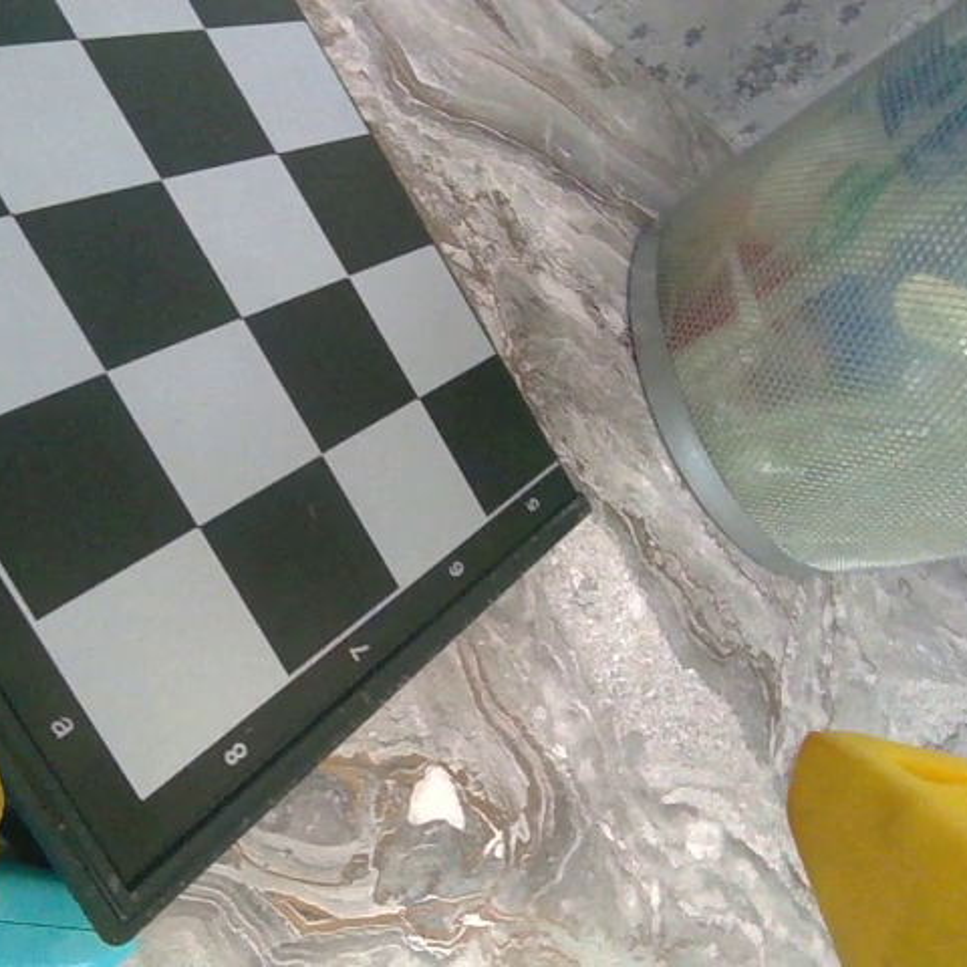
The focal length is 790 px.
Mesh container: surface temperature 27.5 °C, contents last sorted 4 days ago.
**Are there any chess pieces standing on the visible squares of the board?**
No, the visible squares are all empty.

**How far does the checkered board located at <129, 343> sit from the gripper fingertips? Reply in plain English.**
roughly 12.3 centimeters

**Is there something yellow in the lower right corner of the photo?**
Yes, a yellow object is in the lower right corner.

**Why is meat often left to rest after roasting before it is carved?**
Resting helps the meat hold on to its juices, so less runs out when it is carved.

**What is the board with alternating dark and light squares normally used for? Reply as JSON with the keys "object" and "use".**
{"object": "chessboard", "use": "playing chess"}

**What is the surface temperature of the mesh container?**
The surface temperature of the mesh container is 27.5 °C.

**What does the arm have to do, in the gripper's frame, to bring its fingertips to the bin located at <853, 303>? Reply in plain English.**
That's 17.0 centimeters right, 0.8 centimeters up and 22.1 centimeters forward.

